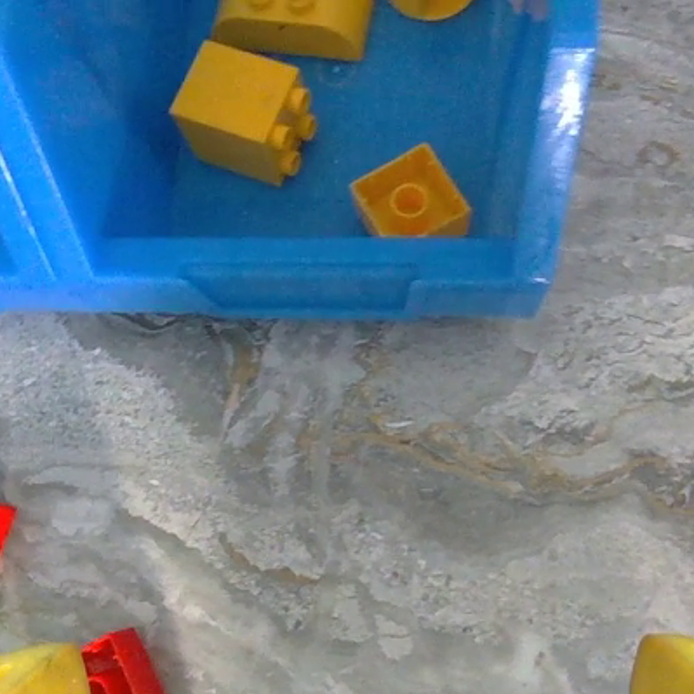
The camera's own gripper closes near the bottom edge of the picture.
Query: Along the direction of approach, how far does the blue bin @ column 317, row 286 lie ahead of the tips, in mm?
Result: 144 mm.
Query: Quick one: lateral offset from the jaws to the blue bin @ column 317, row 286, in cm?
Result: Left: 1.2 cm.
